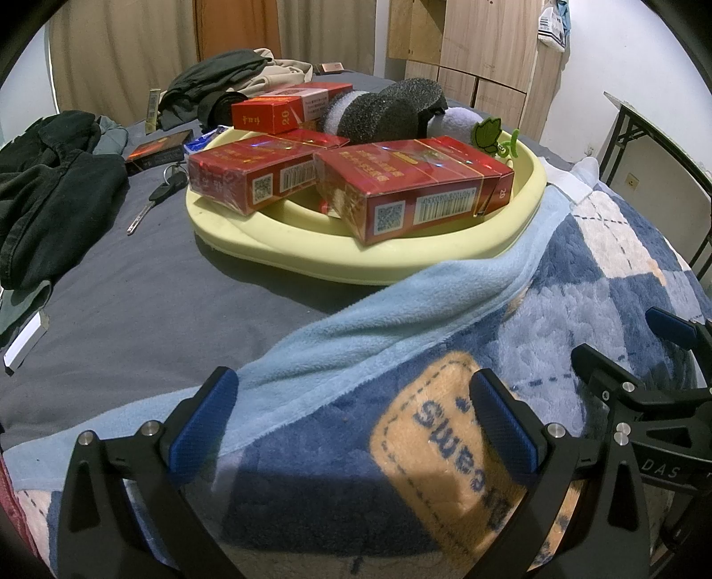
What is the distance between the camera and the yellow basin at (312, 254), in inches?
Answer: About 4.2 inches.
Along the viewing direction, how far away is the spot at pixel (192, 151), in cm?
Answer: Roughly 22.2 centimetres.
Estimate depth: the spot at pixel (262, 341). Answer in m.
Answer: Approximately 0.118 metres.
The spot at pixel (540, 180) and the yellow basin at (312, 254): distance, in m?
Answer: About 0.188 metres apart.
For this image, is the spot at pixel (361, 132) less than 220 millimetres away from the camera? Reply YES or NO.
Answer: YES
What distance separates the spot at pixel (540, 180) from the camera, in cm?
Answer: It's roughly 16.4 centimetres from the lens.
